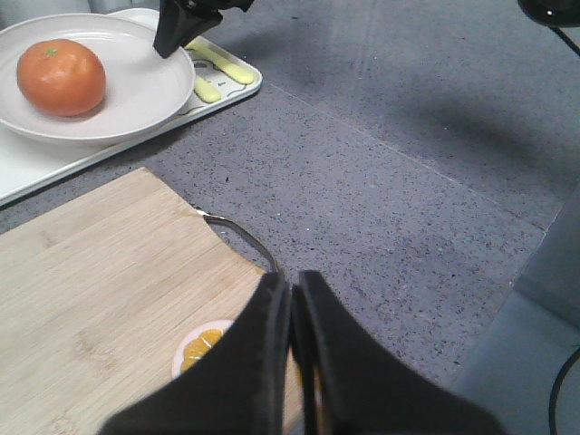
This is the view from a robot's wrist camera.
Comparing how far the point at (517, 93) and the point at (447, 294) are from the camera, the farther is the point at (517, 93).
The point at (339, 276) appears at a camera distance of 34.1 cm.
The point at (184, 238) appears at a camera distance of 33.7 cm.
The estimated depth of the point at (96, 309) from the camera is 29.1 cm.
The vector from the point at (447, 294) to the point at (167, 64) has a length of 39.7 cm.
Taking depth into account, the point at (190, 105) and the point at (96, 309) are 26.2 cm apart.
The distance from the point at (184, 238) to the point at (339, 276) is 12.2 cm.
